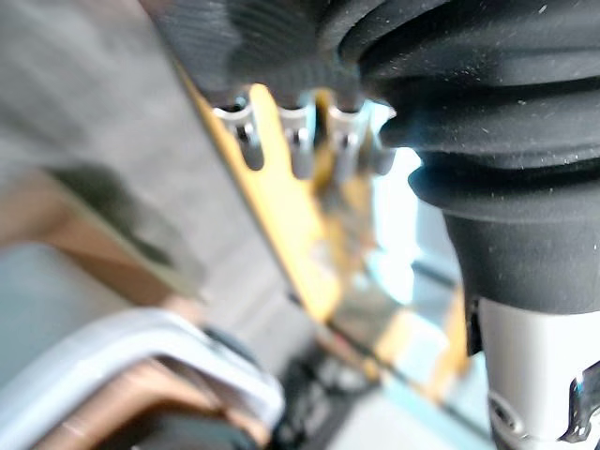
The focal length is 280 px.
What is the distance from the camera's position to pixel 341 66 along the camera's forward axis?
0.08 metres

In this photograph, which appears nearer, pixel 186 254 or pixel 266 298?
pixel 186 254

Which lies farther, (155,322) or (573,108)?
(155,322)

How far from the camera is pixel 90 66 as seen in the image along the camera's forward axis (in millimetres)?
480

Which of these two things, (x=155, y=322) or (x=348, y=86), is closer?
(x=348, y=86)

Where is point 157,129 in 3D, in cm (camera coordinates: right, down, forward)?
(-32.5, -22.4, 60.5)

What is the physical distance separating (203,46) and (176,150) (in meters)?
0.65

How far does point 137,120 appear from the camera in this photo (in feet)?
1.87

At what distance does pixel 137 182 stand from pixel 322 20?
670 millimetres

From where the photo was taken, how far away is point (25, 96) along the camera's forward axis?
433mm

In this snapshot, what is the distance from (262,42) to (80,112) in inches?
23.30

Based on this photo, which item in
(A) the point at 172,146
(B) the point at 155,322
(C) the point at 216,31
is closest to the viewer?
(C) the point at 216,31

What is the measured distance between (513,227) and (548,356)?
4.0 centimetres

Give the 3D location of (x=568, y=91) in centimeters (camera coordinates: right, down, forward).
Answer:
(4.6, -2.5, 4.9)

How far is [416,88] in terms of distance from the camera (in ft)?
0.21

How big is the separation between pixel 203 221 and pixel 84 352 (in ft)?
1.94

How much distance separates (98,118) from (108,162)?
0.08m

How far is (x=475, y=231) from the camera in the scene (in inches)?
2.83

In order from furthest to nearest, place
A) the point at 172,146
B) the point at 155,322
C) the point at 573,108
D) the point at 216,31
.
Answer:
the point at 172,146 → the point at 155,322 → the point at 216,31 → the point at 573,108

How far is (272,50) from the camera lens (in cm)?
8.0

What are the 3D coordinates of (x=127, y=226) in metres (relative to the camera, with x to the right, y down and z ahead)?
(-0.409, -0.017, 0.639)

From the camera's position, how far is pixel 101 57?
0.49 metres

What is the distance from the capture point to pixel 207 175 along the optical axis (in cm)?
74.2
